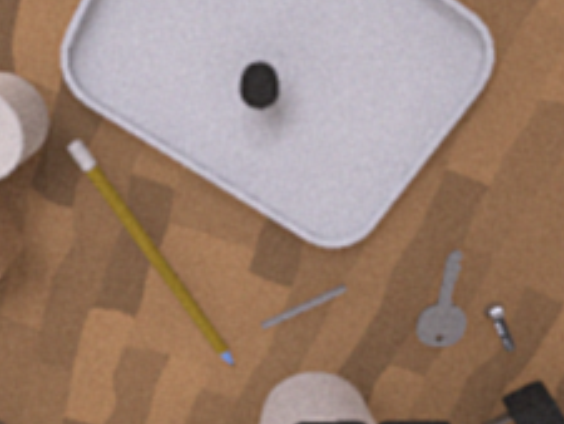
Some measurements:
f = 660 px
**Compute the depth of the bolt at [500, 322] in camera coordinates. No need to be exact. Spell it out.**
Thirty-six centimetres.

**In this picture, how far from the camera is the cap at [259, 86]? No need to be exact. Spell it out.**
Twenty-nine centimetres.

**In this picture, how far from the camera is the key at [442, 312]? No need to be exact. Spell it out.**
Thirty-six centimetres.

